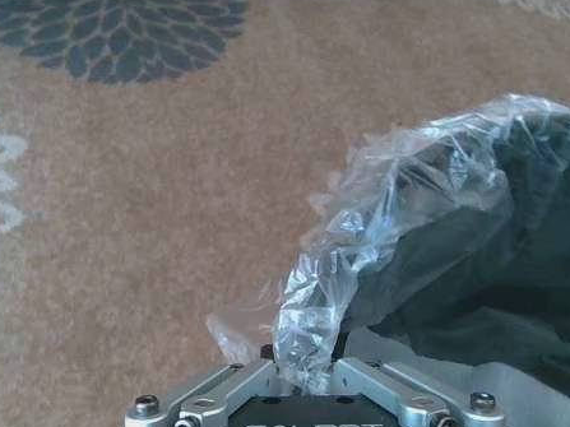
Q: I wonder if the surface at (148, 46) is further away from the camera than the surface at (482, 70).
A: nope
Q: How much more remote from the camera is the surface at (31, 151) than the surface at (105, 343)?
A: 10.0 centimeters
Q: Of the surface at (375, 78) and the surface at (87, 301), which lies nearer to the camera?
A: the surface at (87, 301)
